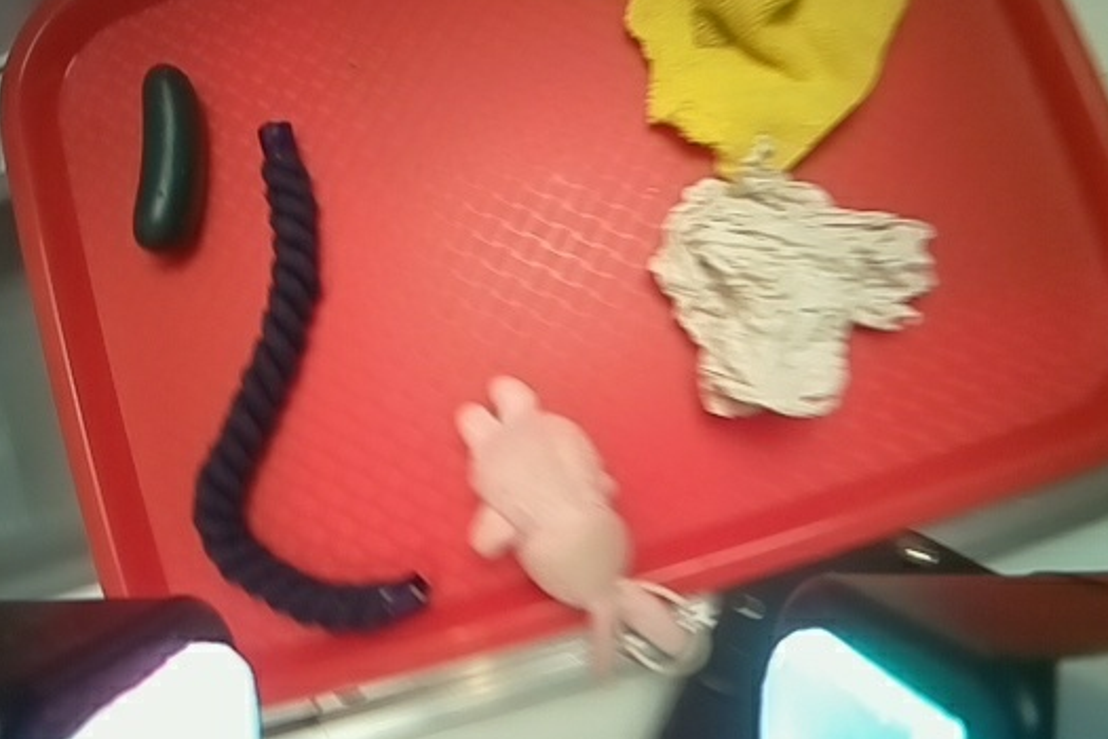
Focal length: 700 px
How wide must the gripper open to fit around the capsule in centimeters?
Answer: Roughly 2.3 cm
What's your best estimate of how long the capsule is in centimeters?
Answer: Roughly 7.4 cm
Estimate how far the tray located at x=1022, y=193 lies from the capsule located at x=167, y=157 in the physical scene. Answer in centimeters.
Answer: Roughly 33.5 cm
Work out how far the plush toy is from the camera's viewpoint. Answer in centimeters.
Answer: Roughly 24.5 cm
